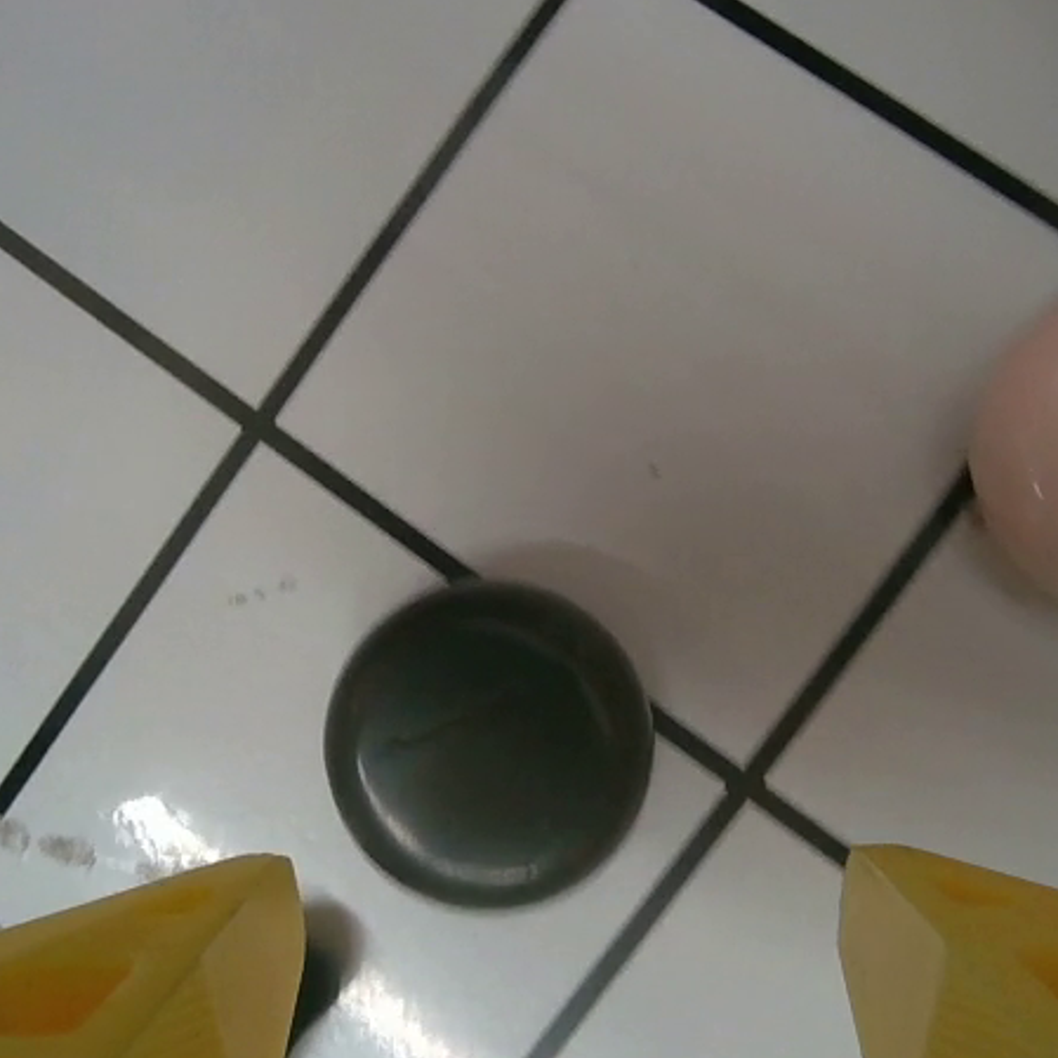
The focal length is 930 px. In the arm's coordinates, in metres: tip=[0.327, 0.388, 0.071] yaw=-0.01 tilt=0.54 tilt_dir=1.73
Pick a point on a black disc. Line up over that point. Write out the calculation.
Black disc: at (486, 741)
Going straight down, the gripper lands at: (595, 817)
Error right in the image ≈ -0.015 m
Error up in the image ≈ 0.011 m
Image right, in the arm's axes = (cos(yaw), sin(yaw)) = (cos(-0.01), sin(-0.01)) = (1.000, -0.010)
Image up, in the arm's axes = (-sin(yaw), cos(yaw)) = (0.010, 1.000)
Move = error right × image right + error up × image up = -0.015 × (1.000, -0.010) + 0.011 × (0.010, 1.000) = (-0.015, 0.011) m
Target = tip + move = (0.327, 0.388) + (-0.015, 0.011) = (0.312, 0.399) m
Length of the move = √((-0.015)² + 0.011²) = 0.019 m
Lined up already (within 0.02 m)? 0.019 < 0.02, so yes
